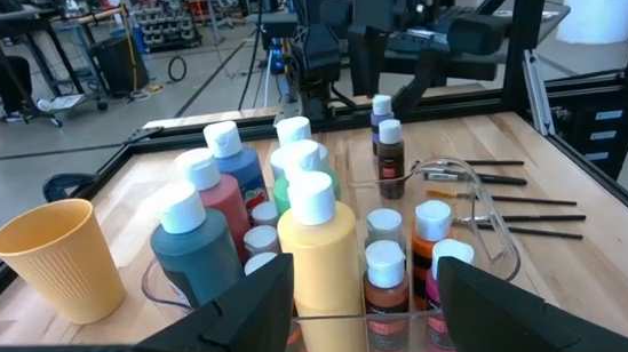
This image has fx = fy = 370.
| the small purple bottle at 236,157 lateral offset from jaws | Left by 4 inches. |
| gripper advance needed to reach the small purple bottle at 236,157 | 8 inches. |
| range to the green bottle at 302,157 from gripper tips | 6 inches. |
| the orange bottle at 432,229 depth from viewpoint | 11 inches. |
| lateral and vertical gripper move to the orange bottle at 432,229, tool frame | Right by 3 inches, then down by 2 inches. |
